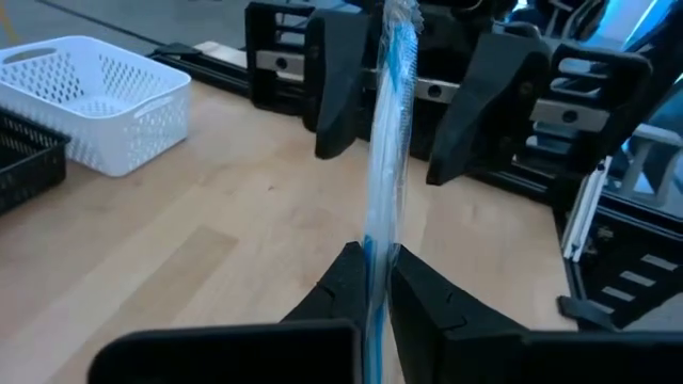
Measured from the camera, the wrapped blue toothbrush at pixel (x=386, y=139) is 0.095 metres away.
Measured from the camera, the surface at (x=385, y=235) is 0.093 metres away.
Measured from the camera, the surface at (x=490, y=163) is 0.160 metres away.
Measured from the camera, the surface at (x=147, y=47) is 2.628 metres away.
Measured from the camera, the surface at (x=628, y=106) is 0.144 metres away.
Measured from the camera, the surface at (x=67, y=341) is 0.262 metres away.
